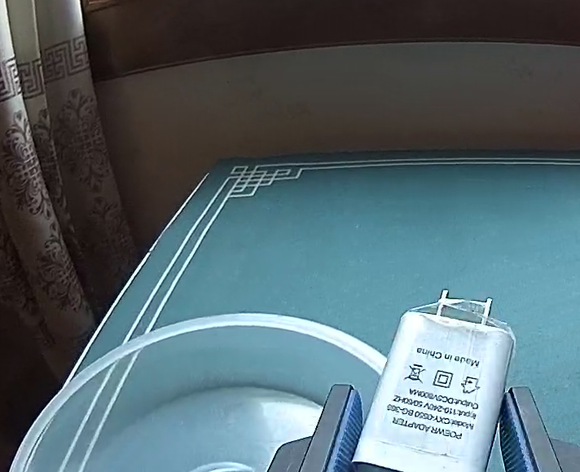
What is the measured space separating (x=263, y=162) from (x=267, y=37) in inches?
6.12

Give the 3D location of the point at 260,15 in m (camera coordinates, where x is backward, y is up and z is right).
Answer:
(-0.571, 0.265, -0.048)

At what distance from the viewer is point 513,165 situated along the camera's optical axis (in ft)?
1.610

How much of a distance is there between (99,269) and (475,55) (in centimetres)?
60.7

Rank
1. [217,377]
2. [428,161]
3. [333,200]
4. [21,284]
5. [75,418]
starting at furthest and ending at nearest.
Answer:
[21,284], [428,161], [333,200], [217,377], [75,418]

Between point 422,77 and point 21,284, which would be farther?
point 21,284

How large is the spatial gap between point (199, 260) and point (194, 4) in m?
0.350

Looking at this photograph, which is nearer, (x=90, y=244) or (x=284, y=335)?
(x=284, y=335)

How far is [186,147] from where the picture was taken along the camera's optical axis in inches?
26.88

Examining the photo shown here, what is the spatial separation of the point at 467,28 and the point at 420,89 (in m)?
0.093

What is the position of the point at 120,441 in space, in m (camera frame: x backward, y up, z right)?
(-0.270, -0.116, -0.107)

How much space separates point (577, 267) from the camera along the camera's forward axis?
1.075 feet

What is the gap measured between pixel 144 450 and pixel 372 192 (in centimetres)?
31.7

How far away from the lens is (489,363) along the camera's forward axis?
103 millimetres

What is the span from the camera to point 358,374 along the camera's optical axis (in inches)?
9.98

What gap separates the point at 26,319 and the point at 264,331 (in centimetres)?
61.2

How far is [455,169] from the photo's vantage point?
501mm

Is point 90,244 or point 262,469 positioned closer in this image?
point 262,469

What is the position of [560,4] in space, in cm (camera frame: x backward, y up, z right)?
(-47.1, 27.6, 29.0)

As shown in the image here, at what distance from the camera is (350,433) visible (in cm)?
10.2

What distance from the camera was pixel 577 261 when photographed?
0.334 m

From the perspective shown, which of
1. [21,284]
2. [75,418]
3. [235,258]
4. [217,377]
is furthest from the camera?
[21,284]

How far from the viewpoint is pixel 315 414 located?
10.41 inches
